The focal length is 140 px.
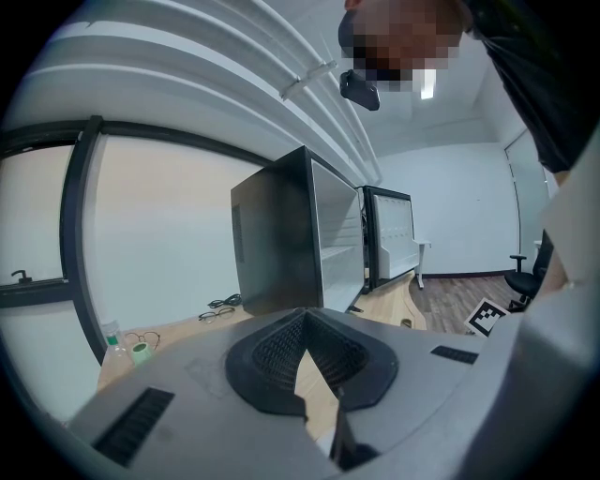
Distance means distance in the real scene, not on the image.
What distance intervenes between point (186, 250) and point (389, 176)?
333.9cm

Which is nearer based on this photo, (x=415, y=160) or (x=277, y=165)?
(x=277, y=165)

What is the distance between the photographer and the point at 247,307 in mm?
473

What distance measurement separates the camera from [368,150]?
1.506m

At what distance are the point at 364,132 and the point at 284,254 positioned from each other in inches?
60.72

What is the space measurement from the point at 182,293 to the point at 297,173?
0.916m

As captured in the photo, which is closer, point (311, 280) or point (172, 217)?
point (311, 280)

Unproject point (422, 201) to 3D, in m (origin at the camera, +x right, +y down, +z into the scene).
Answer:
(2.257, -0.709, 2.157)

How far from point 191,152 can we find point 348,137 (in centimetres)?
147.8

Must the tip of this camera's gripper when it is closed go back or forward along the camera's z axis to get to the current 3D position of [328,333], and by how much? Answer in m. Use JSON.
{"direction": "back", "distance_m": 0.030}

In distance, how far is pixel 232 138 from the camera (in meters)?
0.841

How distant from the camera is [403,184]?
2.347 meters

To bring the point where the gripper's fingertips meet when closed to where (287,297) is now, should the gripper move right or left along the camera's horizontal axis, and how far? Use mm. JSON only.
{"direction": "left", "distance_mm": 45}

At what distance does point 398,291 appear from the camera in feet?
1.856

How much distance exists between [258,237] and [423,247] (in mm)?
2902

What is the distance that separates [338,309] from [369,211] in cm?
41.7

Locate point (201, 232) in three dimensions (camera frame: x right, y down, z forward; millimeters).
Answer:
(-640, -42, 785)

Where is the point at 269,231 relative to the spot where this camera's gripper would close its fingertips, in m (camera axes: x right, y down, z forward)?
(-0.091, -0.073, 0.244)

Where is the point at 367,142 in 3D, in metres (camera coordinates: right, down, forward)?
(0.733, -1.084, 1.324)

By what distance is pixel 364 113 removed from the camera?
6.675 feet

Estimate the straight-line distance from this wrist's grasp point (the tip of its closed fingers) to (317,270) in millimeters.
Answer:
178

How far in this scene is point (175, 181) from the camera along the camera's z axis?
0.656m

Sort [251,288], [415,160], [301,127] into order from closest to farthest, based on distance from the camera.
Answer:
[251,288] → [301,127] → [415,160]

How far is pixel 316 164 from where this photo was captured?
0.310 m

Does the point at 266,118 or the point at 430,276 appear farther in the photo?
the point at 430,276

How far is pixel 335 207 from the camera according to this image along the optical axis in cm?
64.5

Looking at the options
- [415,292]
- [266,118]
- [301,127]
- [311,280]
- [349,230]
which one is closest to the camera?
[311,280]
